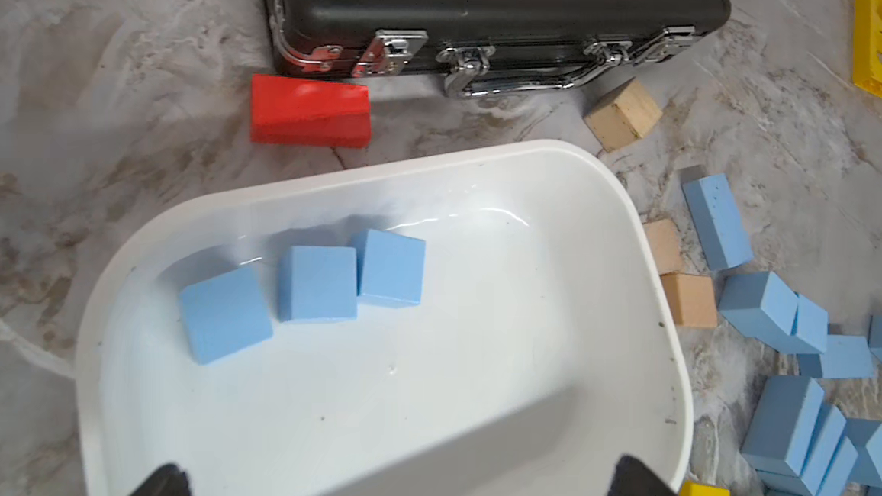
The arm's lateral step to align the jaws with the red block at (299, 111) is 2 inches to the left.
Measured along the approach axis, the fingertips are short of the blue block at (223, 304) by 4 inches.
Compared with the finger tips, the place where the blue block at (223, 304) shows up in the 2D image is higher.
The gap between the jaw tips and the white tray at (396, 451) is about 6 inches.
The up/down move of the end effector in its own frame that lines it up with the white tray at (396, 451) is 5 inches down.
